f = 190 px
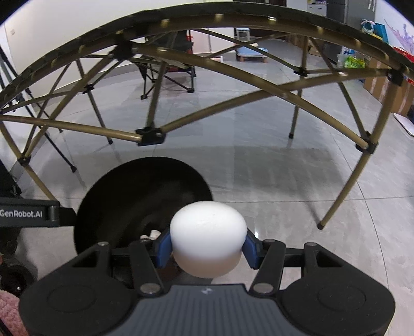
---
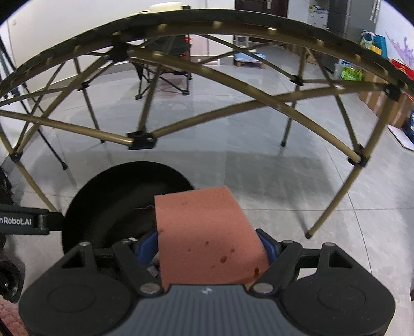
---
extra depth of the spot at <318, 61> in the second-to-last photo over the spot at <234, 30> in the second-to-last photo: 498 millimeters.
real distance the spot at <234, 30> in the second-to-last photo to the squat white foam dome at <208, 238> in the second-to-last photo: 1970 millimeters.
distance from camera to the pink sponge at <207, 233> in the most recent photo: 124 millimeters.
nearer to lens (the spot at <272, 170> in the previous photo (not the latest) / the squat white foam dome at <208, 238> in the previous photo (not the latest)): The squat white foam dome at <208, 238> in the previous photo (not the latest).
